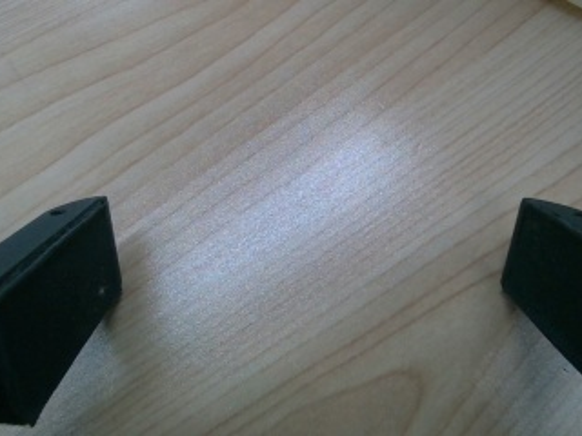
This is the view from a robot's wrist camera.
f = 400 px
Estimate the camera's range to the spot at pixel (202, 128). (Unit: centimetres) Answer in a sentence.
The camera is 11.4 centimetres from the spot at pixel (202, 128).
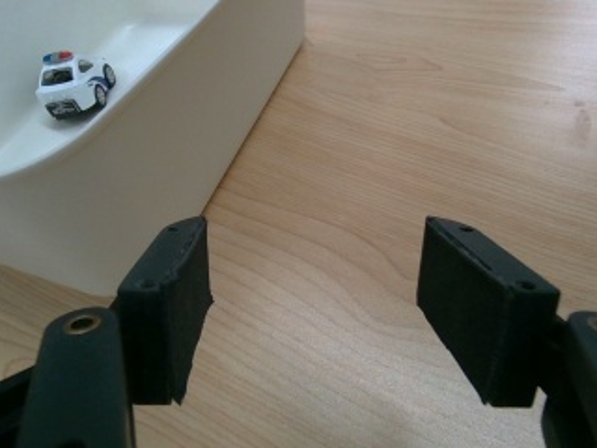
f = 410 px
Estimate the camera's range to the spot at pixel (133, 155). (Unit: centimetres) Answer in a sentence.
The camera is 15.5 centimetres from the spot at pixel (133, 155).
